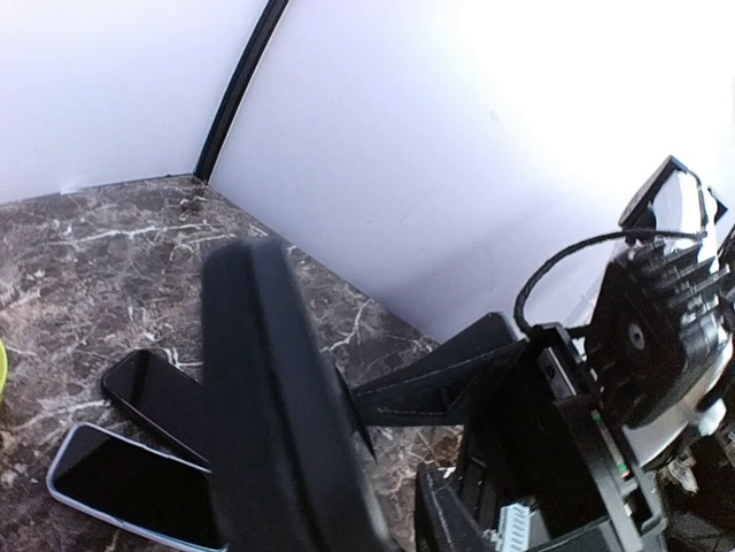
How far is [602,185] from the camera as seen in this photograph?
0.588 meters

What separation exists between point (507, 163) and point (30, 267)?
0.737m

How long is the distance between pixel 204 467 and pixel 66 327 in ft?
0.689

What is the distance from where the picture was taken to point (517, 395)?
15.7cm

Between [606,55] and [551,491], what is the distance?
70.6cm

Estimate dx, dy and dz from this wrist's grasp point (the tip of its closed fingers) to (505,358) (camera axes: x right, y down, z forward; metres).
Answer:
(0.059, -0.021, 0.061)

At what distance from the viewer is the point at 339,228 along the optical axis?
2.591ft

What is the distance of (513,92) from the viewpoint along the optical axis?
1.972 ft

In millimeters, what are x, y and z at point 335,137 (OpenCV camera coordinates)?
(-43, -274, 740)

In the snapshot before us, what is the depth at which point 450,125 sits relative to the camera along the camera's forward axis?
0.659 metres

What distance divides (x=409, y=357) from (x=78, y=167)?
2.102ft

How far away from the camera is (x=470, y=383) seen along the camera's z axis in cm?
16.4

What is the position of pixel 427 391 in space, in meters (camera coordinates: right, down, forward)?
(0.030, 0.049, 0.165)

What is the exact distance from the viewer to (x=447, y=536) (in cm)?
6.0

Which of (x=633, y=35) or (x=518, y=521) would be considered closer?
(x=518, y=521)

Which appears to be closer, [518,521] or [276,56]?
[518,521]

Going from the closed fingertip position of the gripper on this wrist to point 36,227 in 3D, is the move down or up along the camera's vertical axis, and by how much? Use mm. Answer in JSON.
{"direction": "up", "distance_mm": 123}

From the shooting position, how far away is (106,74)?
47.5cm

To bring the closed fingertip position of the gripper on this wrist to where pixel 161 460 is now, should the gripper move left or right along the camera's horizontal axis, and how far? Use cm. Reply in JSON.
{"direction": "left", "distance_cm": 16.5}

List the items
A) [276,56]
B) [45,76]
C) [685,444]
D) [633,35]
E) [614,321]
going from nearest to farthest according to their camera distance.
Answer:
[614,321], [685,444], [45,76], [633,35], [276,56]

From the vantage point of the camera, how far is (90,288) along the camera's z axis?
0.393 meters

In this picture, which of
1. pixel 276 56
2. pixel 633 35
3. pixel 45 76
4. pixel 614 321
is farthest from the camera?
pixel 276 56

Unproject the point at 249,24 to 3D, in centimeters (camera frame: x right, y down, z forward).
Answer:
(-22.3, -52.2, 68.0)

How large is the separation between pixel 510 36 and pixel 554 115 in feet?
0.532

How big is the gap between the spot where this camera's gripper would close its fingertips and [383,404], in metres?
0.061

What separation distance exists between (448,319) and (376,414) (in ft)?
2.064

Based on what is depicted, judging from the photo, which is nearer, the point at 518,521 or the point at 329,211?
the point at 518,521
